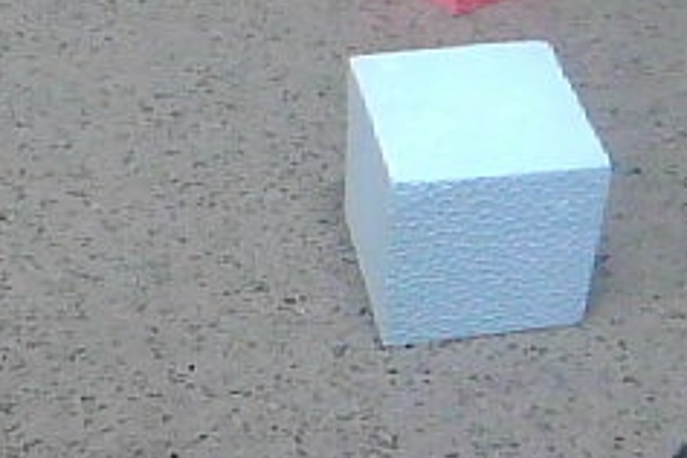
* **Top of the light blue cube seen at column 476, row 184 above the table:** 0.058 metres.
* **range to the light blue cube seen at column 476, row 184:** 0.366 metres.
